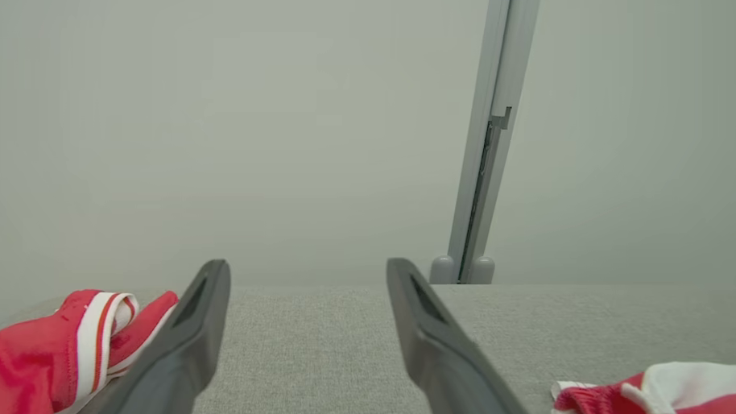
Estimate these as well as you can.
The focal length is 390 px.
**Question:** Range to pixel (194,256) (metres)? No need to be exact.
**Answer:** approx. 0.70 metres

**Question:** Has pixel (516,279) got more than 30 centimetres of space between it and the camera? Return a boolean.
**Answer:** true

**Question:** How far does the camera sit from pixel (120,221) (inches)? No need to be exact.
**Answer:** approx. 26 inches

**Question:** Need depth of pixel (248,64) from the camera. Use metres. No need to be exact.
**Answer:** approx. 0.60 metres

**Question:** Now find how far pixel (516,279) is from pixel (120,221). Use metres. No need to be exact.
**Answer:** approx. 0.74 metres

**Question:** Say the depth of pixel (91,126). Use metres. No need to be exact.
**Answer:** approx. 0.60 metres

